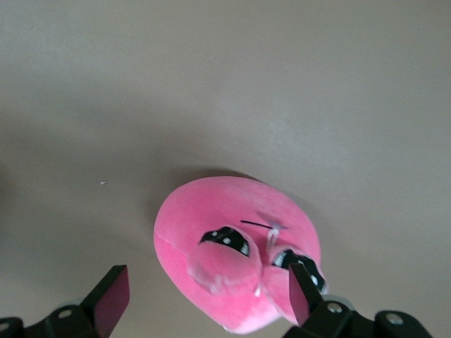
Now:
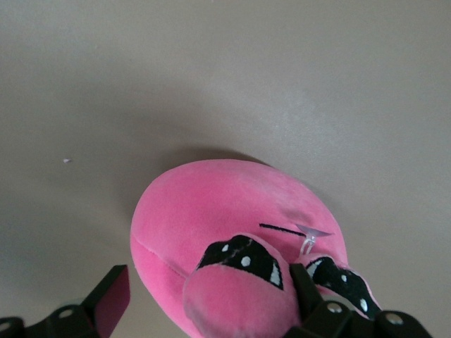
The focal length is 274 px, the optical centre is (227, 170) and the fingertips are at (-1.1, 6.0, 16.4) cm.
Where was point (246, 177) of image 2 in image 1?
[235, 188]
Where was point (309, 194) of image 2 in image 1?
[286, 201]
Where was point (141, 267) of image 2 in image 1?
[160, 253]
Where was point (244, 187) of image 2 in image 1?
[231, 195]
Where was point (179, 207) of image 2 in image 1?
[186, 210]
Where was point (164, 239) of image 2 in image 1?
[175, 233]
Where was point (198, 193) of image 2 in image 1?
[199, 200]
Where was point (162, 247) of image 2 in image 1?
[174, 238]
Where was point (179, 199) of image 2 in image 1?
[186, 205]
